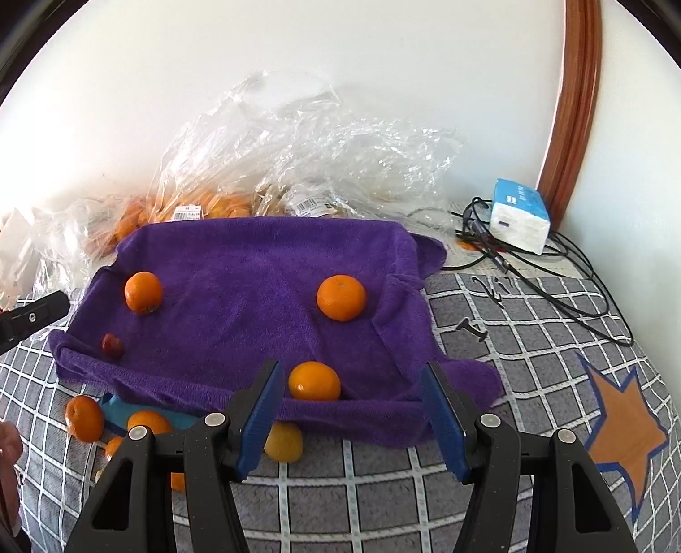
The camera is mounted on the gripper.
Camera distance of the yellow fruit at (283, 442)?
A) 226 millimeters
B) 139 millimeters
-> B) 139 millimeters
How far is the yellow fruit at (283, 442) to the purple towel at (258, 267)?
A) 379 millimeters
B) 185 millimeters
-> B) 185 millimeters
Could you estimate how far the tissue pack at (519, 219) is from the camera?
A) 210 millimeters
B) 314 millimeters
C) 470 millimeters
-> B) 314 millimeters
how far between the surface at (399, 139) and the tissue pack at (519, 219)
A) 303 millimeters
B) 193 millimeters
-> B) 193 millimeters
